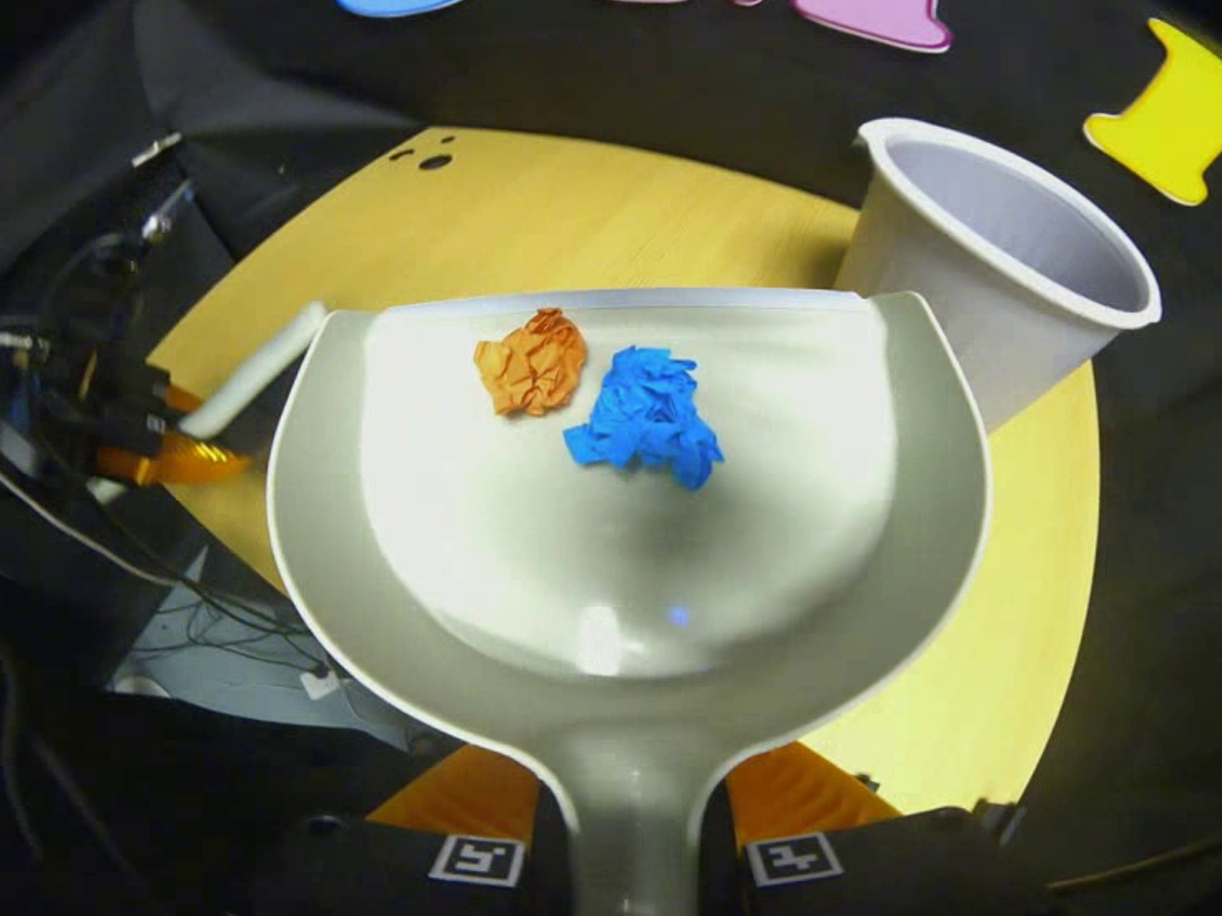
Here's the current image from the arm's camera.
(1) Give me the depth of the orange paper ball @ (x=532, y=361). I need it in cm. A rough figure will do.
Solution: 16 cm.
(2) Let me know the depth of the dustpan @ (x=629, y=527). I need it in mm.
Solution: 153 mm.
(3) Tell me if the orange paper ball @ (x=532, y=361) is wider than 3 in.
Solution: No.
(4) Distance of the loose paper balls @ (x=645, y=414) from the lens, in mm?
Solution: 157 mm.
